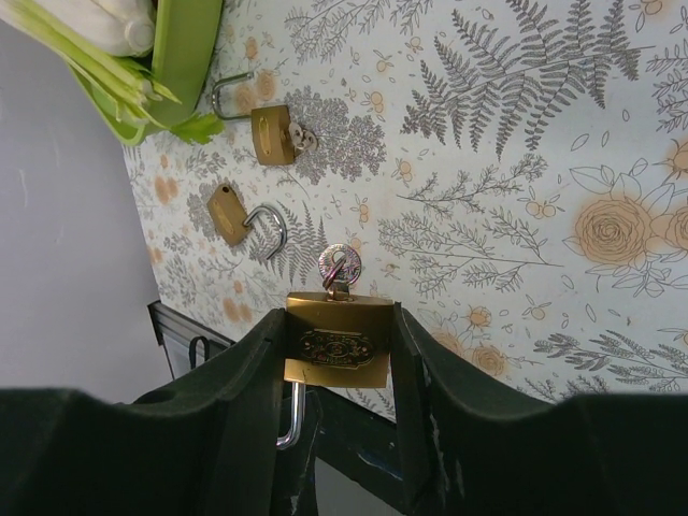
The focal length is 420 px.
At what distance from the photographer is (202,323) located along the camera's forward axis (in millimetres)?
709

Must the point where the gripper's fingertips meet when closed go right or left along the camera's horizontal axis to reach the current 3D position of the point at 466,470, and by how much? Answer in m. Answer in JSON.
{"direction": "right", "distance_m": 0.018}

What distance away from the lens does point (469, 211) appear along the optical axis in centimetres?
31.4

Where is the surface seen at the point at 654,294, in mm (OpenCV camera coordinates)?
(185, 19, 249)

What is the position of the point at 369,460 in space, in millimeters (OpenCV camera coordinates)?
(30, 237, 503)

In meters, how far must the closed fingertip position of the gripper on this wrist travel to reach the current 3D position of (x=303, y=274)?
0.33

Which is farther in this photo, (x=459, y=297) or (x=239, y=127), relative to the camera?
(x=239, y=127)

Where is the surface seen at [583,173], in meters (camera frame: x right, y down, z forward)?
(0.145, -0.054, 0.255)

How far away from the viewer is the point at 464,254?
328mm

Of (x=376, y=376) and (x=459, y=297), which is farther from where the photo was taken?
(x=459, y=297)

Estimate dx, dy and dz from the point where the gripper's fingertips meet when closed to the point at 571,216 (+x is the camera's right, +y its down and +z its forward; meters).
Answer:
(0.146, -0.048, 0.118)

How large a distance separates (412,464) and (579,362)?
0.25m

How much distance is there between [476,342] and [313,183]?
8.37 inches

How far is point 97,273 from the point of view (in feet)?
2.50

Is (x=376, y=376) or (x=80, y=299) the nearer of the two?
(x=376, y=376)

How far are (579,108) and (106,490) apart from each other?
0.28 meters

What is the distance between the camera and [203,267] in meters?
0.64

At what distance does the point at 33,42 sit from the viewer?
640 millimetres

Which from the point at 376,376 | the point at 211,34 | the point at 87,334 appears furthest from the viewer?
the point at 87,334

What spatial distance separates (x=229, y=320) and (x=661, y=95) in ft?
1.86

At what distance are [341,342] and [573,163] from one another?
0.660ft

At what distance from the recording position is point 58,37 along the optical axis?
428 mm

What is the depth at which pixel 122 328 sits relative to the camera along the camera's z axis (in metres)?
0.81

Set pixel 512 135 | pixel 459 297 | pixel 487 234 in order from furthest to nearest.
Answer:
pixel 459 297, pixel 487 234, pixel 512 135

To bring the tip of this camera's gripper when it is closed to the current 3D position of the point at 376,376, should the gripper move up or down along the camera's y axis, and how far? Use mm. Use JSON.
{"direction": "down", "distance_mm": 20}

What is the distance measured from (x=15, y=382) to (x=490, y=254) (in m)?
0.79

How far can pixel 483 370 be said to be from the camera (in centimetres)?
35.0
